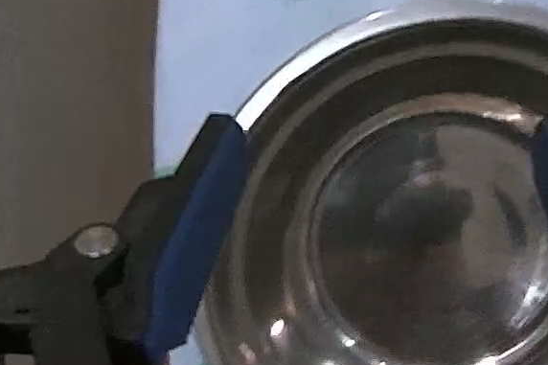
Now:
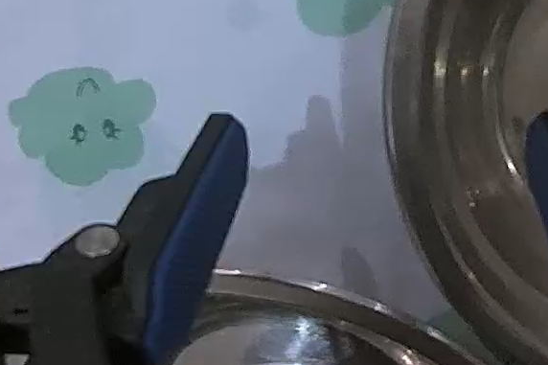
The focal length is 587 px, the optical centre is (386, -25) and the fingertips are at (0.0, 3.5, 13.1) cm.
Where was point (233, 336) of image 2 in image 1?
[408, 137]
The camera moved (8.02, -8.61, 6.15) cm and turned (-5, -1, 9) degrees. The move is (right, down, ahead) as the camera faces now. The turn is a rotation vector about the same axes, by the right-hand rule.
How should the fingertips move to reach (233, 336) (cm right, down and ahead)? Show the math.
Same point in image 1: (408, 137)
Lens distortion: too large to triangulate
Depth ≈ 17.3 cm
Right of the camera ≈ -5.4 cm
Down from the camera ≈ 12.7 cm
Offset = (right, down, depth) - fingertips = (-5.4, 12.7, 17.3) - (0.0, 3.5, 13.1) = (-5.4, 9.2, 4.2) cm
Would closing now pinch that exact spot? no
